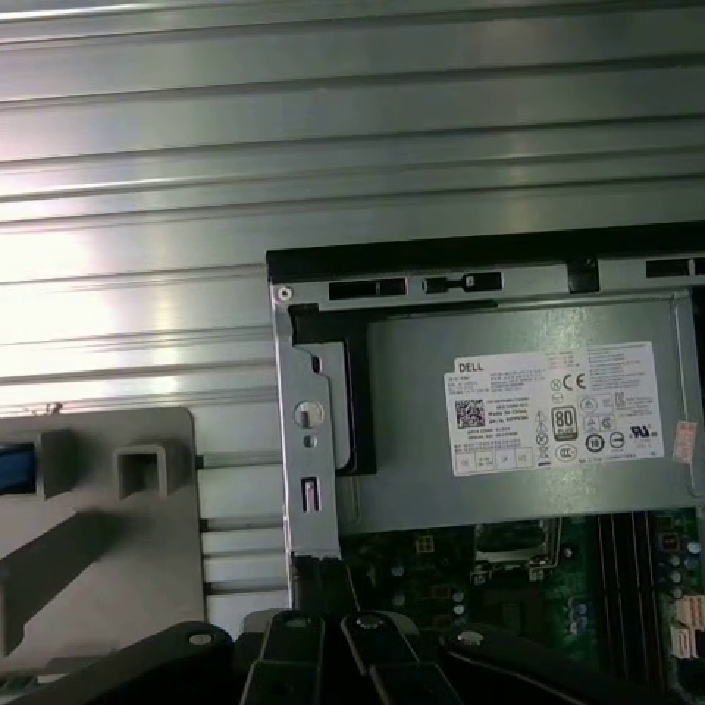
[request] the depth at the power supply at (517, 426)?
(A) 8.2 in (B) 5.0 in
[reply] (A) 8.2 in
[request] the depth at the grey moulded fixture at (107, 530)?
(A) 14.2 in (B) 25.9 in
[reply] (A) 14.2 in
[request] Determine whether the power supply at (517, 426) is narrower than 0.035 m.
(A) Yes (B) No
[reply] (B) No
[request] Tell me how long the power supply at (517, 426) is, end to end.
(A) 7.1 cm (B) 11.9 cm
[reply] (B) 11.9 cm
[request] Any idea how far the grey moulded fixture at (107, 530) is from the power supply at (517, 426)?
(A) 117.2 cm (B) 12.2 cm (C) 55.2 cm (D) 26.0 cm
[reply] (D) 26.0 cm
